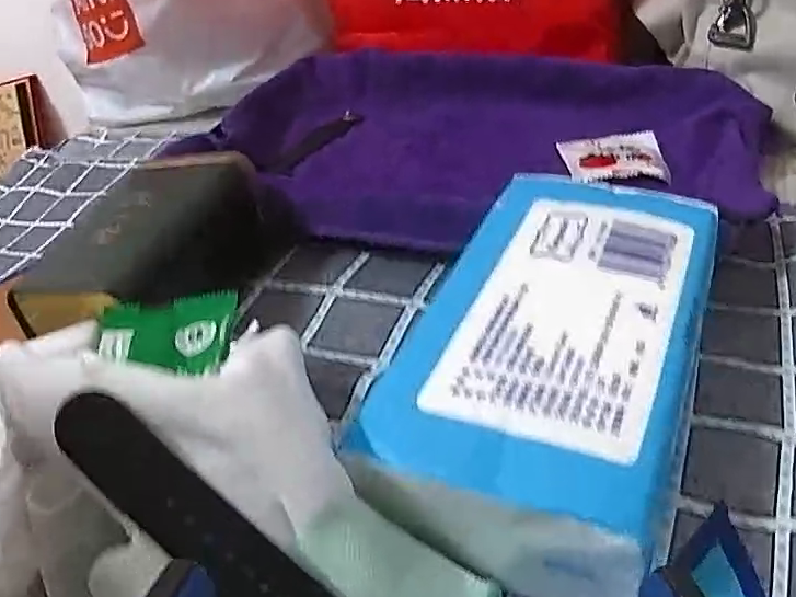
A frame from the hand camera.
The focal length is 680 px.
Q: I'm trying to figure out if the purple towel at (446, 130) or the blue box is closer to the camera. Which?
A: the blue box
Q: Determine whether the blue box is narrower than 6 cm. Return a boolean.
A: false
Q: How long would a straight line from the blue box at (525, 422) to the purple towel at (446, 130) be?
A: 31.7 cm
